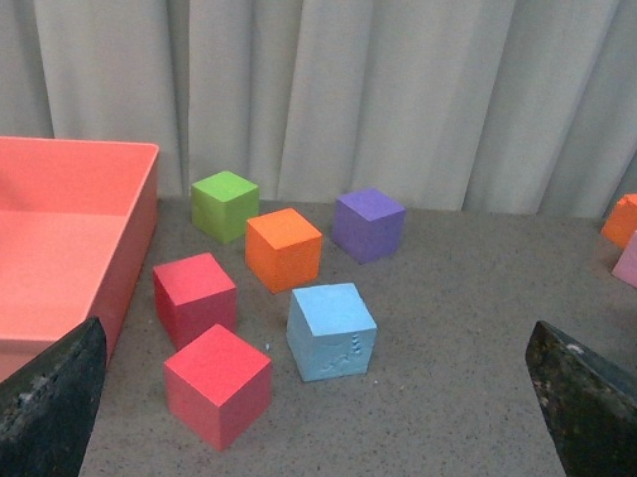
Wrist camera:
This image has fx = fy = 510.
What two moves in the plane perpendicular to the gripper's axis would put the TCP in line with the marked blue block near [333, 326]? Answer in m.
0.047 meters right, 0.207 meters down

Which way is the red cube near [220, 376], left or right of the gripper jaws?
left

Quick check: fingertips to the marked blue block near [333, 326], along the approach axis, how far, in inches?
10.1 inches

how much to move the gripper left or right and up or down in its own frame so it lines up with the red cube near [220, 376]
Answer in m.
0.044 meters left, 0.207 meters down

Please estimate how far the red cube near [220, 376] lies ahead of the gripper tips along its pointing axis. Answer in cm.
19.8 centimeters

